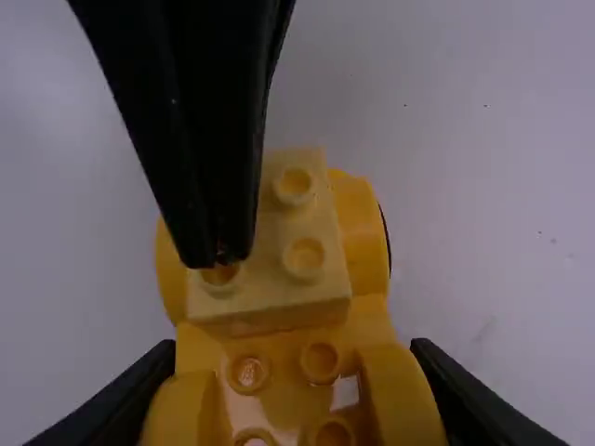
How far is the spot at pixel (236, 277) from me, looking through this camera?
Its depth is about 2.8 inches.
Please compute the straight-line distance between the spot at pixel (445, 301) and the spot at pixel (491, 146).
Roughly 2.7 inches in a straight line.
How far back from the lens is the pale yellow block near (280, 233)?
Estimated at 2.9 inches.
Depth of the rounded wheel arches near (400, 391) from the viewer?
It's roughly 2.6 inches from the lens.
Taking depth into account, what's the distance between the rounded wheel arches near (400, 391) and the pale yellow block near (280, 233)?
Approximately 1.5 inches.
